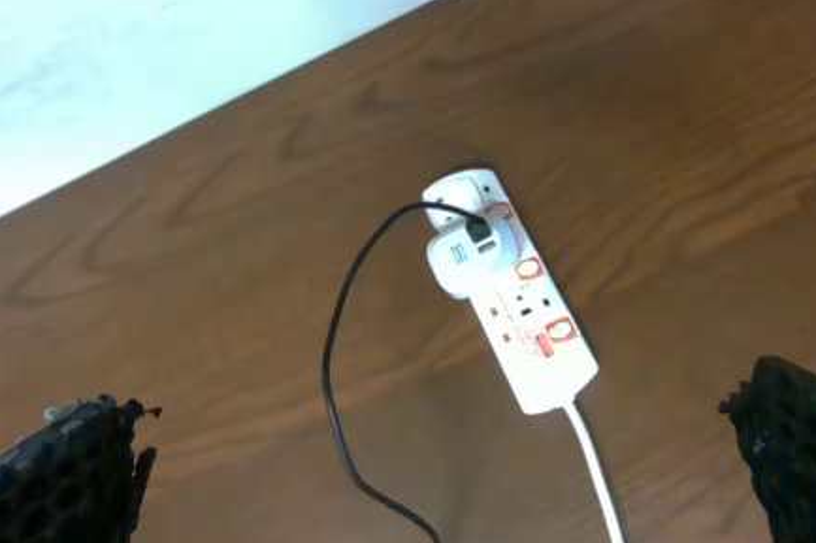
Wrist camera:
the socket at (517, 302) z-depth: 19.3 in
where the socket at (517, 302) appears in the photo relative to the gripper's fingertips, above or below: Above
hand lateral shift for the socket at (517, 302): Right 3.2 in
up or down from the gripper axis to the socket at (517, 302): Down
